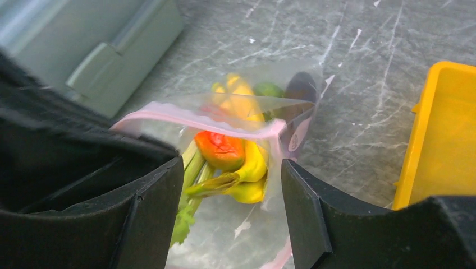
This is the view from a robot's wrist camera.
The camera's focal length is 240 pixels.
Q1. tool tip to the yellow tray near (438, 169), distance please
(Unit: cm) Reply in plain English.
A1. Straight-line range from the fingertips to the yellow tray: 36.0 cm.

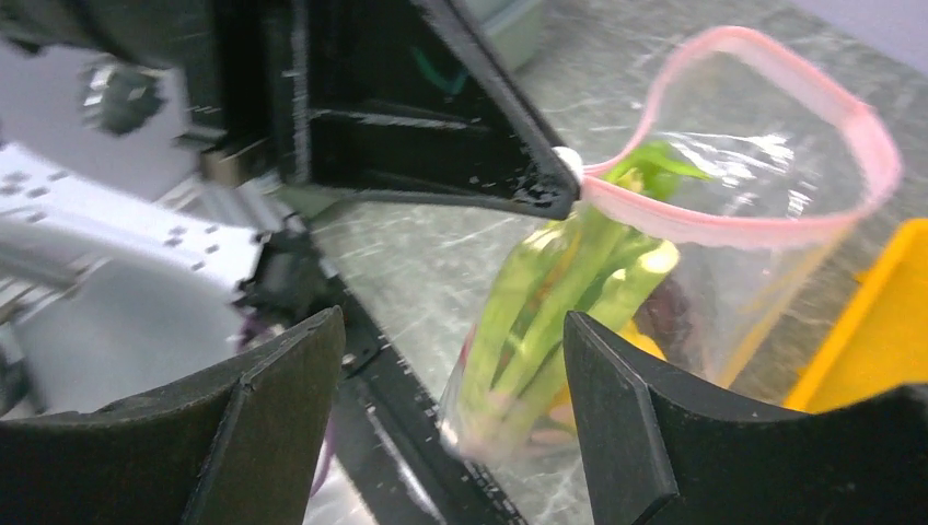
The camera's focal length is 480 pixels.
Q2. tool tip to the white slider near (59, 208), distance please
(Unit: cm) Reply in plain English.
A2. Straight-line range from the fingertips to the white slider near (59, 208): 37.3 cm.

